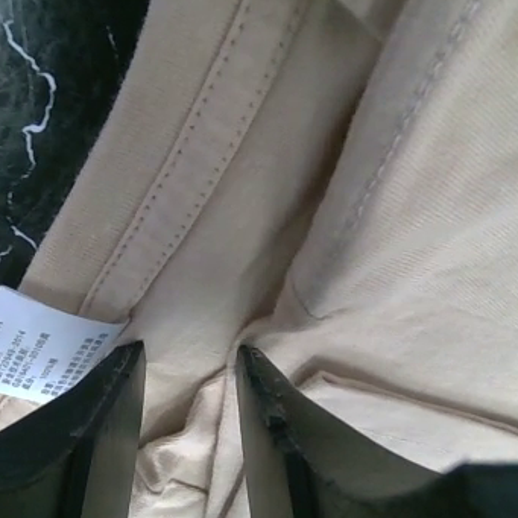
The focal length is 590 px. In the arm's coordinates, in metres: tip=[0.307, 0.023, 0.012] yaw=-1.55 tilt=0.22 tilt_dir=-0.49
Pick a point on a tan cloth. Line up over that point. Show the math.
Tan cloth: pixel (382, 163)
Where the gripper would land: (186, 360)
Offset right in the picture: about 0.031 m
Offset up in the picture: about 0.061 m
Picture right, in the arm's axes = (cos(yaw), sin(yaw)) = (cos(-1.55), sin(-1.55)) = (0.021, -1.000)
Picture up, in the arm's axes = (-sin(yaw), cos(yaw)) = (1.000, 0.021)
Move = offset right * picture right + offset up * picture up = 0.031 * (0.021, -1.000) + 0.061 * (1.000, 0.021) = (0.062, -0.030) m
Goal = tip + move = (0.307, 0.023) + (0.062, -0.030) = (0.369, -0.007) m
Length of the move = sqrt(0.062^2 + (-0.030)^2) = 0.069 m
Lined up already (within 0.02 m)? 0.069 >= 0.02, so no
